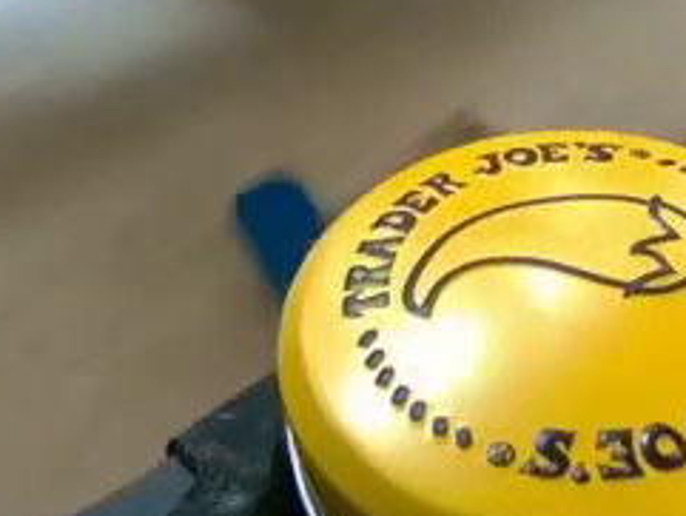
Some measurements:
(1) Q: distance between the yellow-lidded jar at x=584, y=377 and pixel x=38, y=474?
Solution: 19.3 cm
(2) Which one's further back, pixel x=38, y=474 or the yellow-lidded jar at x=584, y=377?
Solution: pixel x=38, y=474
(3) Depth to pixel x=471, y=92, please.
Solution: 29.3 cm
